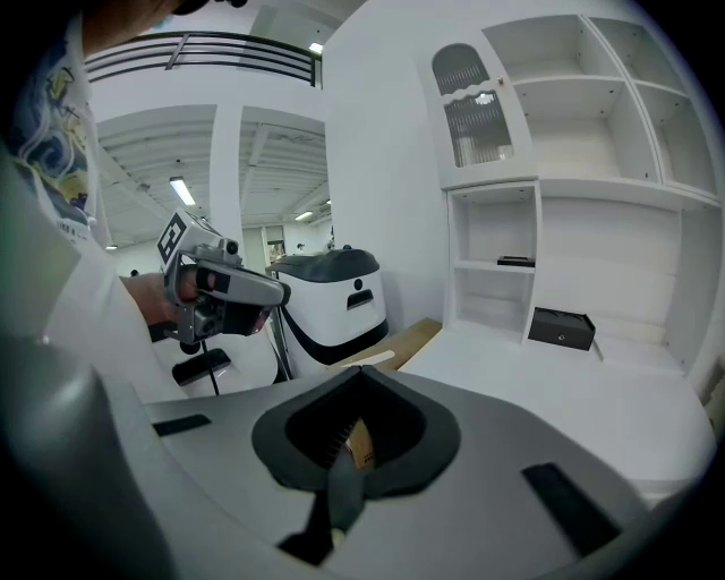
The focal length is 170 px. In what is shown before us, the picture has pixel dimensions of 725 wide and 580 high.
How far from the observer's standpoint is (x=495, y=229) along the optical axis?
57.4cm

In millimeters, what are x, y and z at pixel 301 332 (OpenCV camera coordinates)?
(-271, 202, 710)

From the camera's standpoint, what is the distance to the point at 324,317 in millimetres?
689

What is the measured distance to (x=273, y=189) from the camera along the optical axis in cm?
304.2

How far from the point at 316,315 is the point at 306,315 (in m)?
0.047

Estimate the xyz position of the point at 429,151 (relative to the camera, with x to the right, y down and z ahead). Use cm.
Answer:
(32.3, -66.1, 68.2)

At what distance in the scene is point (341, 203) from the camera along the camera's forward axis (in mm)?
1283

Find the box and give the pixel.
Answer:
(561, 327)

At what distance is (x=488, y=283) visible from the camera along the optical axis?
2.132 feet

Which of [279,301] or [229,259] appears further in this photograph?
[229,259]

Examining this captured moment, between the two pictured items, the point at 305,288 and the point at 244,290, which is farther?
the point at 305,288

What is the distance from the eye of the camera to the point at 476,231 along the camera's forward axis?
24.89 inches

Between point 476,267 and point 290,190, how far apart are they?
156.26 inches

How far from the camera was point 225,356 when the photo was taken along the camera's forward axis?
0.381 meters

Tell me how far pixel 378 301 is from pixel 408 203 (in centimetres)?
55.3

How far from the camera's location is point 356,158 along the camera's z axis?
105.4 cm

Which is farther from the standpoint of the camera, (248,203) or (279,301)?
(248,203)

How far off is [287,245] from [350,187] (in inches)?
137.76
